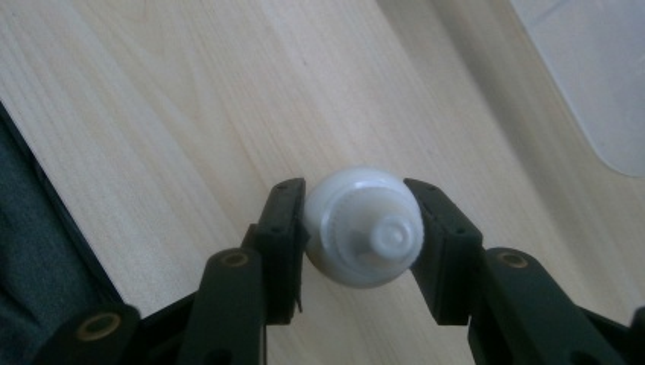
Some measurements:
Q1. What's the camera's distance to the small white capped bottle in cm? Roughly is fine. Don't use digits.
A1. Seven centimetres.

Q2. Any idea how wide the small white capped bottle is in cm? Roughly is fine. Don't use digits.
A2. Three centimetres.

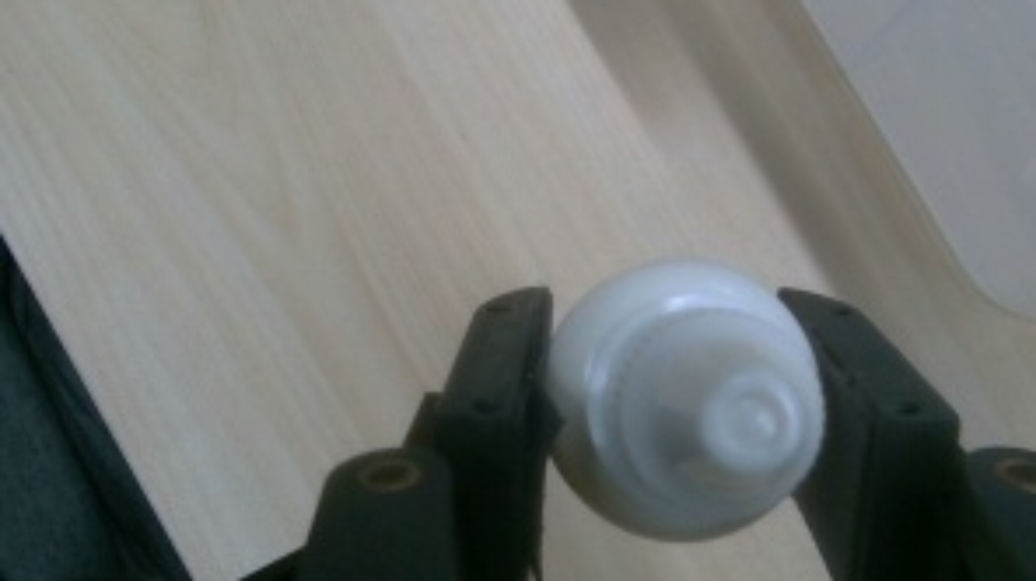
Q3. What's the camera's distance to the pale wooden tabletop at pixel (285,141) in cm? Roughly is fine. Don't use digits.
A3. Twenty centimetres.

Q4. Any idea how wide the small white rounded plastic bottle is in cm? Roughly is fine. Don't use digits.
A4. Three centimetres.

